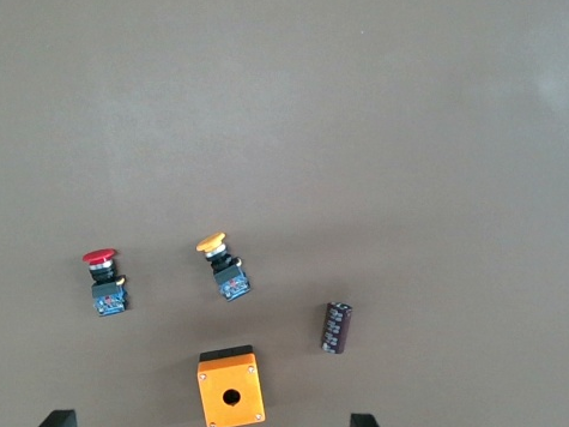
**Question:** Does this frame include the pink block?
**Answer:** No.

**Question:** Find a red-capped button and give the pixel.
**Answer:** [102, 281]

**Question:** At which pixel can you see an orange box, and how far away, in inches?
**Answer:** [230, 390], 22.7 inches

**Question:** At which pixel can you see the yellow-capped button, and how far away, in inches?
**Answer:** [224, 265], 22.9 inches

